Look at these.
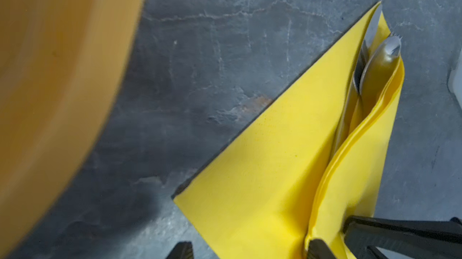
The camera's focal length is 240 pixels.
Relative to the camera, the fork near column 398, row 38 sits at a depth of 18 cm.
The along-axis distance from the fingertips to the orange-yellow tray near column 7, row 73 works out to 1 cm.
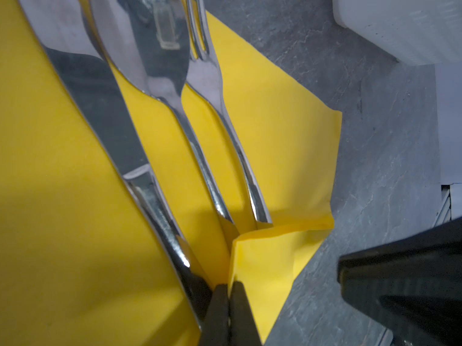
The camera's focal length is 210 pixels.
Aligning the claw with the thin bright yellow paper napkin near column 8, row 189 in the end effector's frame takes 6 cm left and 6 cm up.
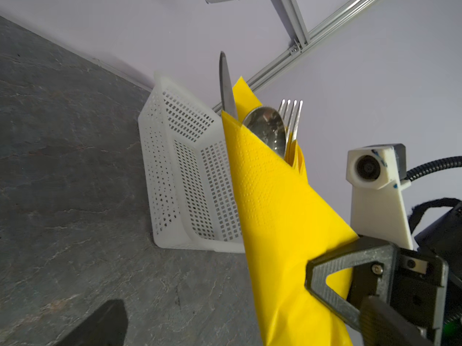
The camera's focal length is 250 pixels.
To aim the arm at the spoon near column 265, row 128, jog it 2 cm right and 4 cm up.
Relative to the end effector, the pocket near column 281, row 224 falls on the right.
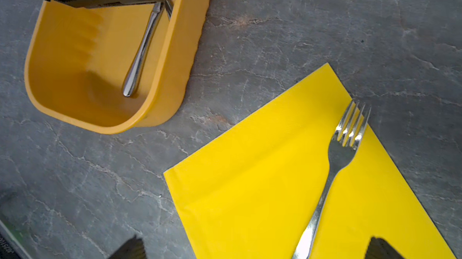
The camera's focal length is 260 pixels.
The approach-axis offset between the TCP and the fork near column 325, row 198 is 11 cm.
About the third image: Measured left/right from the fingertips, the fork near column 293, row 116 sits 4 cm right.
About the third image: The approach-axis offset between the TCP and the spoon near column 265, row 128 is 8 cm.
